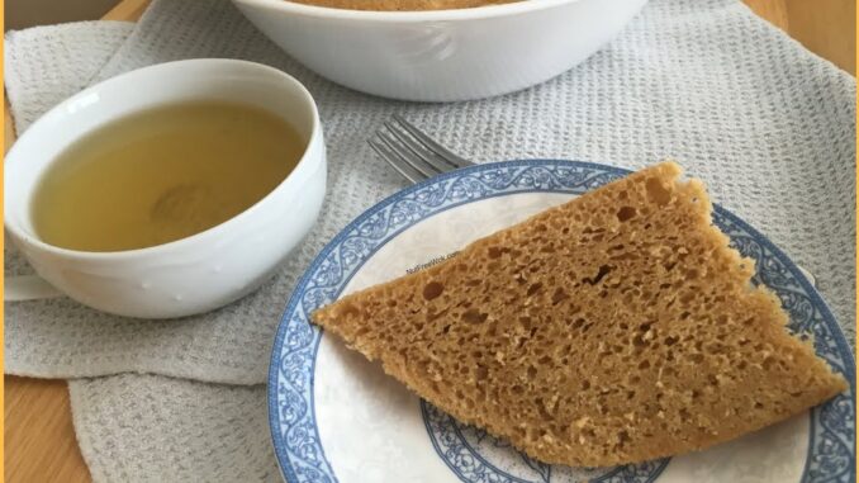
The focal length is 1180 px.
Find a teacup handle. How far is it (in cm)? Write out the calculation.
Pixel: (28, 288)
Opposite edges: (4, 288), (62, 293)
Size in the image = √((62 - 4)² + (293 - 288)²) = 58 px
Physical size ≈ 1.8 cm
Depth = focal length · physical size / size in the image = 1180 · 1.8 / 58 = 36.6 cm
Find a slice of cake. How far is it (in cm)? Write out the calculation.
Pixel: (594, 330)
Opposite edges: (313, 318), (811, 345)
Size in the image = √((811 - 313)² + (345 - 318)²) = 499 px
Physical size ≈ 13.6 cm
Depth = focal length · physical size / size in the image = 1180 · 13.6 / 499 = 32.2 cm
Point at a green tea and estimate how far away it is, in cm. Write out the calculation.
Pixel: (164, 175)
Opposite edges: (34, 216), (298, 135)
Size in the image = √((298 - 34)² + (216 - 135)²) = 276 px
Physical size ≈ 8.6 cm
Depth = focal length · physical size / size in the image = 1180 · 8.6 / 276 = 36.8 cm
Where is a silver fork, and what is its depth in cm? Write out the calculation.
Pixel: (432, 156)
Opposite edges: (371, 137), (816, 282)
Size in the image = √((816 - 371)² + (282 - 137)²) = 468 px
Physical size ≈ 15.9 cm
Depth = focal length · physical size / size in the image = 1180 · 15.9 / 468 = 40.1 cm
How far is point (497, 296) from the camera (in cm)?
33.0
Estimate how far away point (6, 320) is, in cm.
37.5
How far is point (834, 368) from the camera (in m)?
0.306
